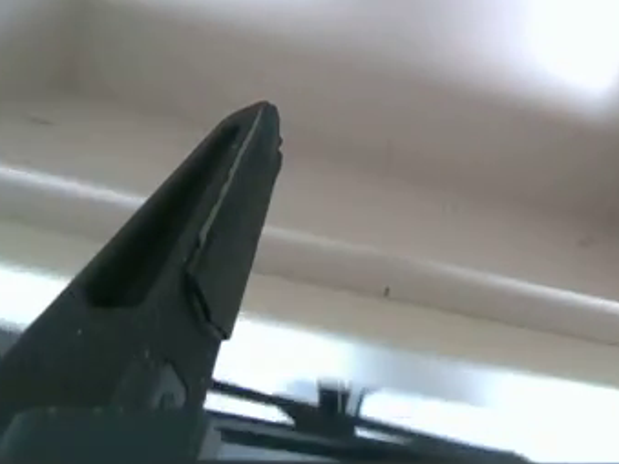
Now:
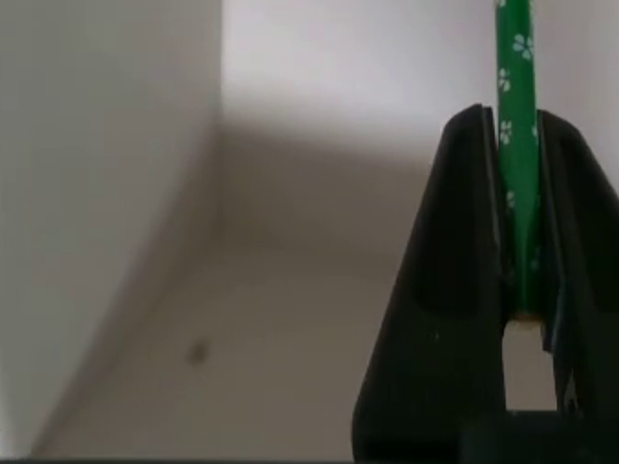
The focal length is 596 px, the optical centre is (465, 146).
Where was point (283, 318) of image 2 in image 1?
[120, 129]
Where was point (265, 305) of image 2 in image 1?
[105, 121]
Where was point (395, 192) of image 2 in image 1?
[232, 59]
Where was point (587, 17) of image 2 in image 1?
out of view
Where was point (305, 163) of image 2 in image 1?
[157, 30]
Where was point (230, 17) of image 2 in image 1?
out of view
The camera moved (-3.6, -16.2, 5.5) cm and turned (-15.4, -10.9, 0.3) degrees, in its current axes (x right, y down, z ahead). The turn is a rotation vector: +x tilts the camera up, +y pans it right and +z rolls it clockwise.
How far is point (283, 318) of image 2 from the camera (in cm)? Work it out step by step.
Match in image 1: (120, 129)
Lens distortion: small
Corrected for the turn = (120, 129) rotated by (15.4, 10.9, -0.3) degrees = (247, -27)
Shift in y = -27 - 318 = -345 px
Pixels from centre = -27 - 146 = -173 px
Depth = (focal length * move down - pixels from centre * move ahead) / shift = (596 * (-16.2) - (-173) * 5.5) / (-345) = (-9655.2 - (-951.5)) / (-345) = -8703.7 / (-345) = 25.2 cm
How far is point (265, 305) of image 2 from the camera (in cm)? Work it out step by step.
Match in image 1: (105, 121)
Lens distortion: small
Corrected for the turn = (105, 121) rotated by (15.4, 10.9, -0.3) degrees = (233, -34)
Shift in y = -34 - 305 = -339 px
Pixels from centre = -34 - 146 = -180 px
Depth = (focal length * move down - pixels from centre * move ahead) / shift = (596 * (-16.2) - (-180) * 5.5) / (-339) = (-9655.2 - (-990)) / (-339) = -8665.2 / (-339) = 25.6 cm
